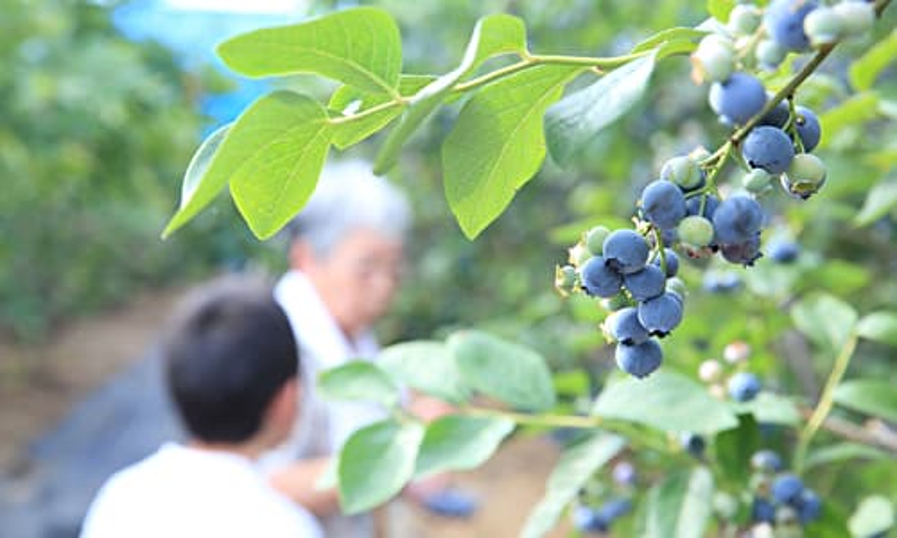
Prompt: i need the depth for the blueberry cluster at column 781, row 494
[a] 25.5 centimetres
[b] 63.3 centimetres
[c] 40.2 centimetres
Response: b

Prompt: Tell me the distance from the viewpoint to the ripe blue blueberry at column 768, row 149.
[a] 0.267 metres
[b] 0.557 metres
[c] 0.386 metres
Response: c

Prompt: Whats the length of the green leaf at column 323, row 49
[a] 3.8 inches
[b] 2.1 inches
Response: b

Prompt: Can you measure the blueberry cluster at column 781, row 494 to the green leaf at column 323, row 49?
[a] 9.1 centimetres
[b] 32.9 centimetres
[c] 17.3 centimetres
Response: b

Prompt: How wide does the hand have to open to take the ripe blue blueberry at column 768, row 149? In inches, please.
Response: 0.5 inches.

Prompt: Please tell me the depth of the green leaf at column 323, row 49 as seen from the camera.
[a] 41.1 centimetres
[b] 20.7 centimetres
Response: a

